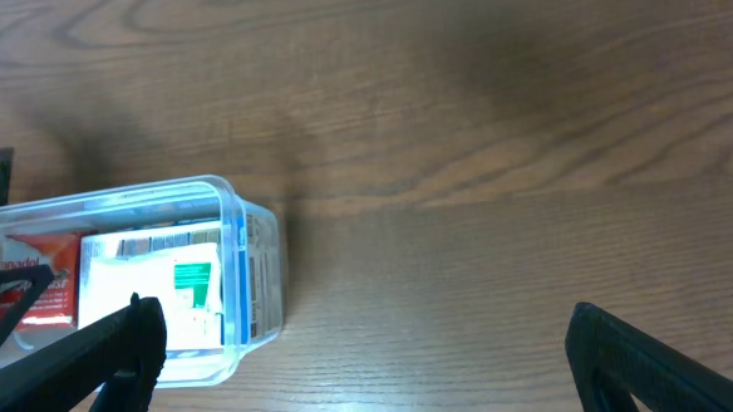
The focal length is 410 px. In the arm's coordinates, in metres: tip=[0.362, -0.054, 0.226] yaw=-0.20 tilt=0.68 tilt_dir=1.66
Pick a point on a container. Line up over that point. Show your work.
Container: pixel (200, 197)
Going straight down, the gripper lands at: (434, 292)
Gap right in the picture ≈ -0.162 m
Gap up in the picture ≈ 0.067 m
Picture right, in the arm's axes = (cos(yaw), sin(yaw)) = (cos(-0.20), sin(-0.20)) = (0.980, -0.199)
Picture up, in the arm's axes = (-sin(yaw), cos(yaw)) = (0.199, 0.980)
Move = gap right × picture right + gap up × picture up = -0.162 × (0.980, -0.199) + 0.067 × (0.199, 0.980) = (-0.145, 0.098) m
New position = tip + move = (0.362, -0.054) + (-0.145, 0.098) = (0.217, 0.044) m
Length of the move = √((-0.145)² + 0.098²) = 0.175 m
Lined up before the move (within 0.02 m)? 0.175 ≥ 0.02, so no
